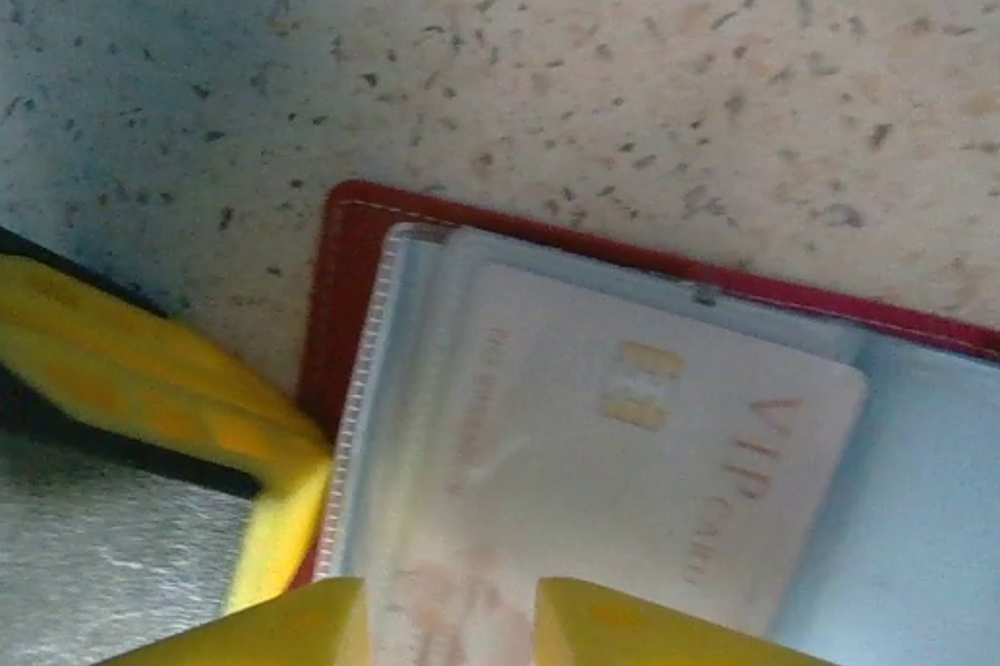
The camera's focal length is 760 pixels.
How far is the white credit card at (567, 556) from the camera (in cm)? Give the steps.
Physical size ≈ 5.4 cm
Endpoints: (411, 512), (772, 615)
Apparent size = √((772 − 411)² + (615 − 512)²) = 375 px
Distance = focal length × physical size / apparent size = 760 × 5.4 / 375 = 10.9 cm
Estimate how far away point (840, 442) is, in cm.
10.1
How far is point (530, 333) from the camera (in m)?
0.11
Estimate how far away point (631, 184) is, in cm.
11.6
